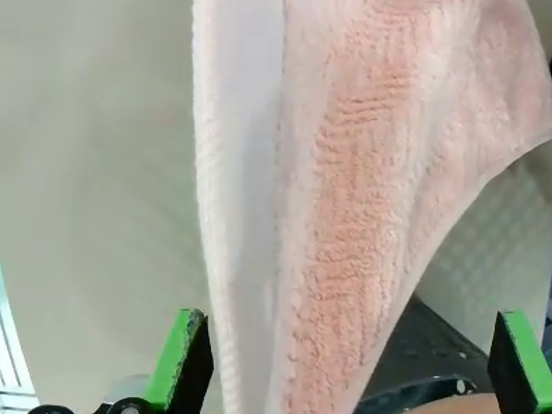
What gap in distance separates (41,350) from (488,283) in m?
0.483

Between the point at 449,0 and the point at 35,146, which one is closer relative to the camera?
the point at 449,0

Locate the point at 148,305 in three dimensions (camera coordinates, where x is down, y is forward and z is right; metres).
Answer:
(0.097, 0.485, -0.127)

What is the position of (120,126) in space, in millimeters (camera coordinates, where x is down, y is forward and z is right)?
(-71, 441, -141)

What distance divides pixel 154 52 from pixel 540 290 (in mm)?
468

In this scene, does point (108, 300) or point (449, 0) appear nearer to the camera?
point (449, 0)

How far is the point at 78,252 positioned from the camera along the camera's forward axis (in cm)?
46.9

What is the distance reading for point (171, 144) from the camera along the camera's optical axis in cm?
44.8

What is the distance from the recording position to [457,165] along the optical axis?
1.050 feet

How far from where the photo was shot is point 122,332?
1.613 feet

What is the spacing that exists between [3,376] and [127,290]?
0.373m

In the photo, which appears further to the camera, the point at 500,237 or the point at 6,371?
the point at 6,371

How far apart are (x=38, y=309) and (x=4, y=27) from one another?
0.280 metres

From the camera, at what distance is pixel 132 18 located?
1.371 feet

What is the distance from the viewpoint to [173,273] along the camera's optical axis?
0.478m

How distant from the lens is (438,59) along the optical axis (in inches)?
11.11

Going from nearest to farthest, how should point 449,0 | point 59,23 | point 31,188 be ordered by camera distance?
point 449,0, point 59,23, point 31,188

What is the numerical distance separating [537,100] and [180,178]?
0.323 m

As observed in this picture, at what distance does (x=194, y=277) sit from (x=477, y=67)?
1.033 feet

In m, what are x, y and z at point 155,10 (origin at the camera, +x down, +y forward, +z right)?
(-0.171, 0.417, -0.110)

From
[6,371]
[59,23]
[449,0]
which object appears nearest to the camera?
[449,0]

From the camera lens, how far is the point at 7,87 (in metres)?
0.427

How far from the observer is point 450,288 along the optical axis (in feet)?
1.628
